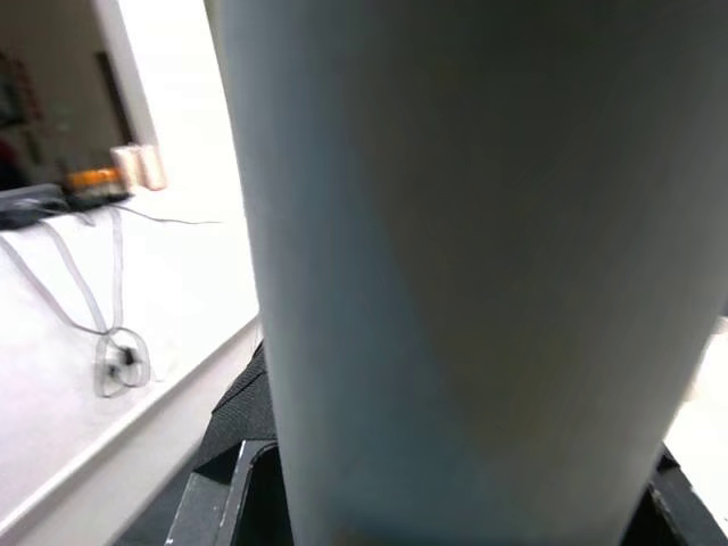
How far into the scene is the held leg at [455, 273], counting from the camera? 1.8in.
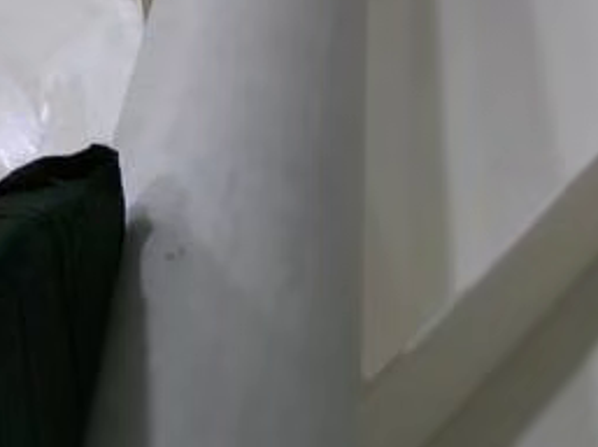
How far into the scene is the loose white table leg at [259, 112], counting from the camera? 4.4in.
